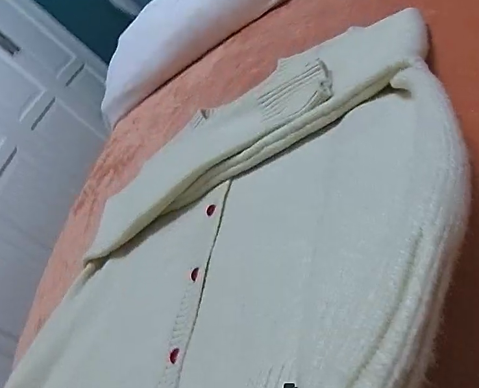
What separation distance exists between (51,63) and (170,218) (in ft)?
6.116

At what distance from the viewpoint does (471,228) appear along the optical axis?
20.5cm

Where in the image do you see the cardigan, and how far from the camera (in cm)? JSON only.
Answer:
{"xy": [308, 251], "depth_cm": 24.8}

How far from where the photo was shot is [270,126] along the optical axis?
0.389 metres

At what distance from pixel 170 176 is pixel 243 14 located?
0.644 metres

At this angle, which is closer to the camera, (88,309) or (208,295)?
(208,295)

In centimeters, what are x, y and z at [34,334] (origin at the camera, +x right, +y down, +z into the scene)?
(-37.2, 21.9, 61.4)

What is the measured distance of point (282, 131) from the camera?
0.366m

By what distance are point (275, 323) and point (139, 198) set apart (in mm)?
334

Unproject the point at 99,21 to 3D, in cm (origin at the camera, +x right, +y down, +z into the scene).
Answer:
(-78.1, -98.1, 197.6)

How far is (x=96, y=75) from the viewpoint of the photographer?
213.6 cm

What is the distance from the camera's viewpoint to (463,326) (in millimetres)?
171

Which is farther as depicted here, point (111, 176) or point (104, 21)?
point (104, 21)

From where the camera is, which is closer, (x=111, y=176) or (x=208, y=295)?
(x=208, y=295)

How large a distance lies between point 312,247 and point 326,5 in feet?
1.975

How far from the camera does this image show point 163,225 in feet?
1.479

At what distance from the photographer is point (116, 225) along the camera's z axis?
518mm

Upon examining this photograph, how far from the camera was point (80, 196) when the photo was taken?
36.86 inches
